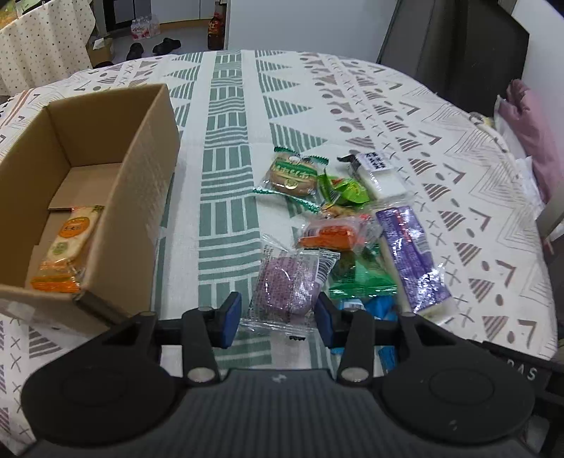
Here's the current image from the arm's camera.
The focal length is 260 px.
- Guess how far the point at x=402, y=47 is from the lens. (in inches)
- Close to 40.6 inches.
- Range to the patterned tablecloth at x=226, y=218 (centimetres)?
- Estimated at 23.6 centimetres.
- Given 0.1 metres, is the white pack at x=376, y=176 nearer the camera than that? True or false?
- False
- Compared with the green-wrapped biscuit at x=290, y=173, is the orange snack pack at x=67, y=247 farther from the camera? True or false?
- False
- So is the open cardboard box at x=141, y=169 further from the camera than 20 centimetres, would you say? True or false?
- False
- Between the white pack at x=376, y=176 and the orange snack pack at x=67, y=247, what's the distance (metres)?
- Just about 0.296 metres.
